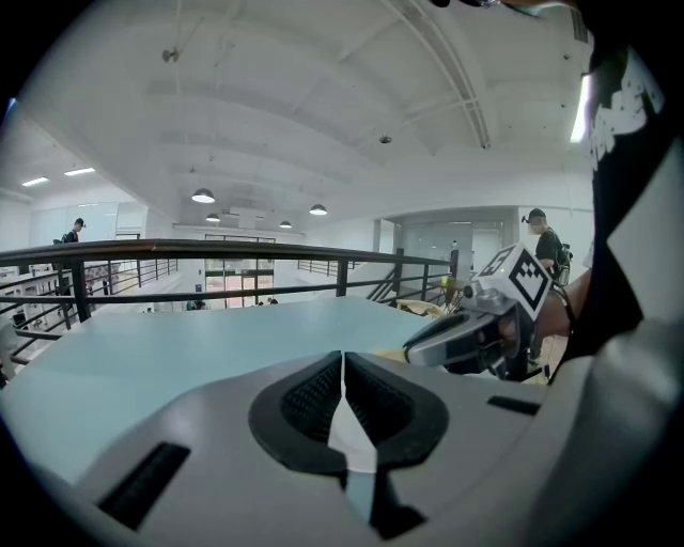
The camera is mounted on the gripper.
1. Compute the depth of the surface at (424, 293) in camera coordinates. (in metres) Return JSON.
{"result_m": 1.974}
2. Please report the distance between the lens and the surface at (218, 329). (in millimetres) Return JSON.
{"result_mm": 388}
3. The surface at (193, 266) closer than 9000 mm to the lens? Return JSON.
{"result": true}
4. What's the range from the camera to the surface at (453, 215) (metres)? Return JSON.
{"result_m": 3.966}
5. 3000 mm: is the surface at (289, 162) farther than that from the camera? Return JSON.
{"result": true}
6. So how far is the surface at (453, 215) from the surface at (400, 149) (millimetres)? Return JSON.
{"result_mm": 2368}
